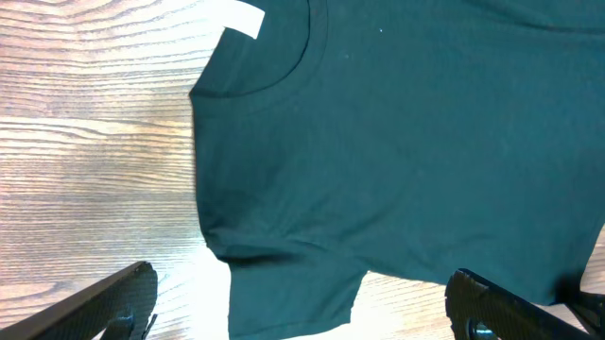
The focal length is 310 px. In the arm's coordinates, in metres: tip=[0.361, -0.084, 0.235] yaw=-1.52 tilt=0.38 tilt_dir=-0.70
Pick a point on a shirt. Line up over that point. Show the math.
Shirt: at (397, 142)
Spot straight below the gripper: (243, 161)
Error right in the image ≈ 0.183 m
Error up in the image ≈ 0.019 m
Image right, in the arm's axes = (cos(yaw), sin(yaw)) = (cos(-1.52), sin(-1.52)) = (0.051, -0.999)
Image up, in the arm's axes = (-sin(yaw), cos(yaw)) = (0.999, 0.051)
Move = error right × image right + error up × image up = 0.183 × (0.051, -0.999) + 0.019 × (0.999, 0.051) = (0.028, -0.182) m
Goal = tip + move = (0.361, -0.084) + (0.028, -0.182) = (0.389, -0.266) m
Distance to move = √(0.028² + (-0.182)²) = 0.184 m
Lined up already (within 0.02 m)? 0.184 ≥ 0.02, so no
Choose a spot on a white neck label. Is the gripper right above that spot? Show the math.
White neck label: at (240, 17)
Spot straight below the gripper: (243, 161)
Error right in the image ≈ 0.001 m
Error up in the image ≈ 0.144 m
Image right, in the arm's axes = (cos(yaw), sin(yaw)) = (cos(-1.52), sin(-1.52)) = (0.051, -0.999)
Image up, in the arm's axes = (-sin(yaw), cos(yaw)) = (0.999, 0.051)
Move = error right × image right + error up × image up = 0.001 × (0.051, -0.999) + 0.144 × (0.999, 0.051) = (0.144, 0.006) m
Goal = tip + move = (0.361, -0.084) + (0.144, 0.006) = (0.505, -0.078) m
Distance to move = √(0.144² + 0.006²) = 0.144 m
Lined up (within 0.02 m)? 0.144 ≥ 0.02, so no
